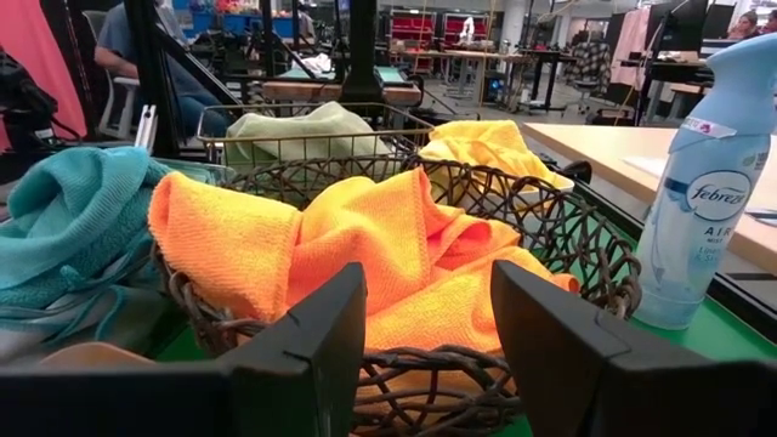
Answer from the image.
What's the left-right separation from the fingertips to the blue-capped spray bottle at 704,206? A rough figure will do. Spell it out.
twenty-four centimetres to the right
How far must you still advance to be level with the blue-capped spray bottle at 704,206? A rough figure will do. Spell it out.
twenty centimetres
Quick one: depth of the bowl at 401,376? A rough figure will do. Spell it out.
seventeen centimetres
